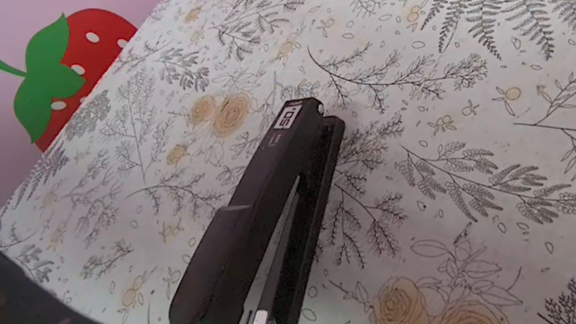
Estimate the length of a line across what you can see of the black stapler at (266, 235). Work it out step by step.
Actual size ≈ 6.1 cm
Opposite edges: (215, 211), (313, 258)
Size in the image = sqrt((313 - 215)^2 + (258 - 211)^2) = 109 px
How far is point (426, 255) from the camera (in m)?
0.283
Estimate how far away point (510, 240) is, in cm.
26.4
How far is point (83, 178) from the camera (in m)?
0.502
